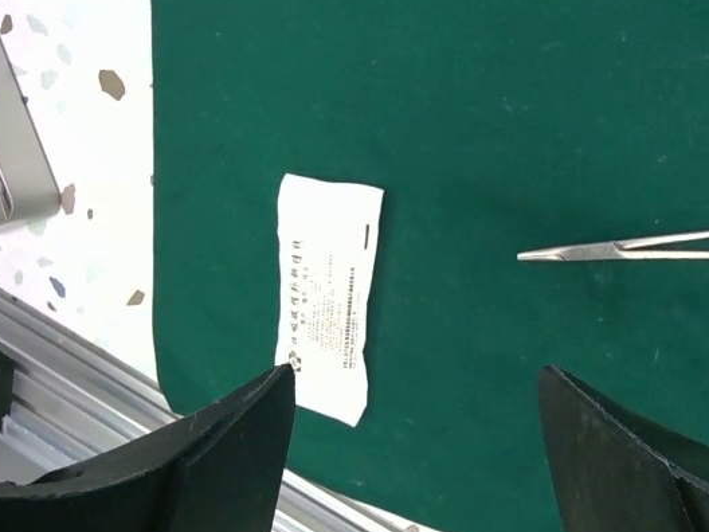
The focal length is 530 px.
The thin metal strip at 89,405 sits 37 cm from the camera.
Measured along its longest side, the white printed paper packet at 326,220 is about 13 cm.
